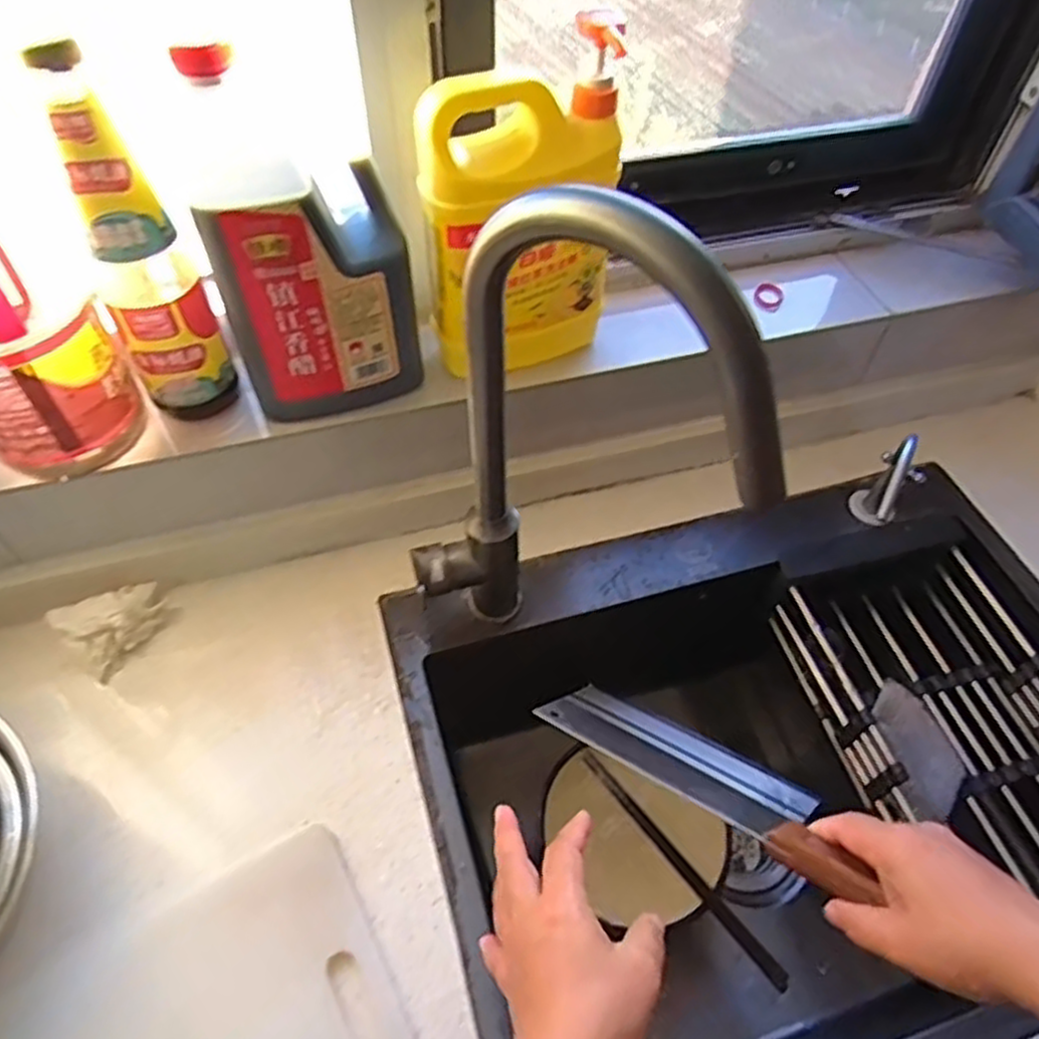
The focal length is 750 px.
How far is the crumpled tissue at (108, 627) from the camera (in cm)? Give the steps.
Edge pixels: (74, 654), (157, 582)
Real size ≈ 9.2 cm
Size in pixels = √((157 − 74)² + (654 − 582)²) = 110 px
Depth = focal length × real size / size in pixels = 750 × 9.2 / 110 = 62.7 cm
